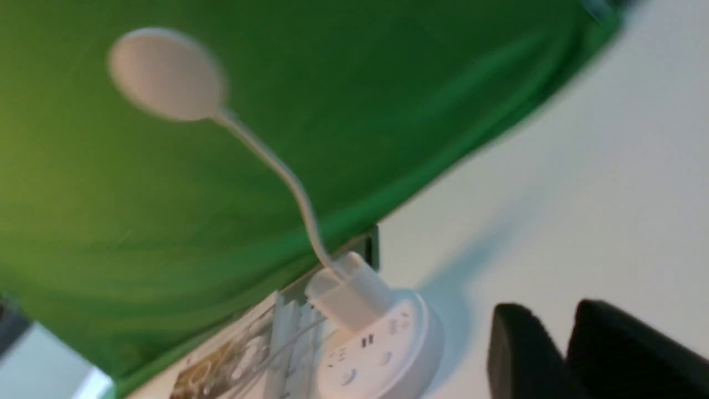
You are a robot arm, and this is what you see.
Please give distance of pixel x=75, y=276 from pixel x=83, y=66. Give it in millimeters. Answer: roughly 327 millimeters
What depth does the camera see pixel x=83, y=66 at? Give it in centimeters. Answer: roughly 60.7 centimeters
